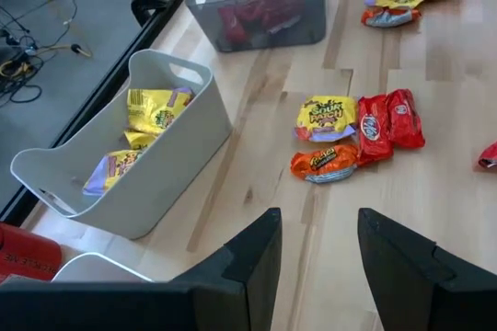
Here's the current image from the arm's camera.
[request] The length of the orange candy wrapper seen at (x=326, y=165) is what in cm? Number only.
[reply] 6.7
